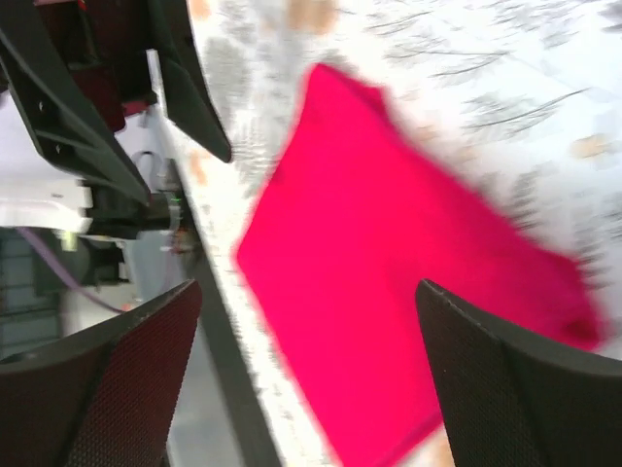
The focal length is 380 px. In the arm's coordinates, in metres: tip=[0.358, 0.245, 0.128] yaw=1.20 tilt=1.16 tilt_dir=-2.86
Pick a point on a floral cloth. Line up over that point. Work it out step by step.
Floral cloth: pixel (506, 87)
Going straight down, the gripper lands at: (451, 267)
Offset right in the picture ≈ 0.023 m
Offset up in the picture ≈ 0.090 m
Picture right, in the arm's axes = (cos(yaw), sin(yaw)) = (cos(1.20), sin(1.20)) = (0.362, 0.932)
Picture up, in the arm's axes = (-sin(yaw), cos(yaw)) = (-0.932, 0.362)
Move = offset right · picture right + offset up · picture up = 0.023 · (0.362, 0.932) + 0.090 · (-0.932, 0.362) = (-0.076, 0.054) m
Target = tip + move = (0.358, 0.245) + (-0.076, 0.054) = (0.282, 0.299) m
Distance to move = √((-0.076)² + 0.054²) = 0.093 m
Lined up already (within 0.02 m)? 0.093 ≥ 0.02, so no
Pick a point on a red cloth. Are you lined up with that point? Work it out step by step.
Red cloth: pixel (360, 218)
Going straight down, the gripper lands at: (451, 267)
Offset right in the picture ≈ -0.068 m
Offset up in the picture ≈ 0.026 m
Picture right, in the arm's axes = (cos(yaw), sin(yaw)) = (cos(1.20), sin(1.20)) = (0.362, 0.932)
Picture up, in the arm's axes = (-sin(yaw), cos(yaw)) = (-0.932, 0.362)
Move = offset right · picture right + offset up · picture up = -0.068 · (0.362, 0.932) + 0.026 · (-0.932, 0.362) = (-0.049, -0.054) m
Target = tip + move = (0.358, 0.245) + (-0.049, -0.054) = (0.309, 0.191) m
Distance to move = √((-0.049)² + (-0.054)²) = 0.073 m
Lined up (within 0.02 m)? 0.073 ≥ 0.02, so no
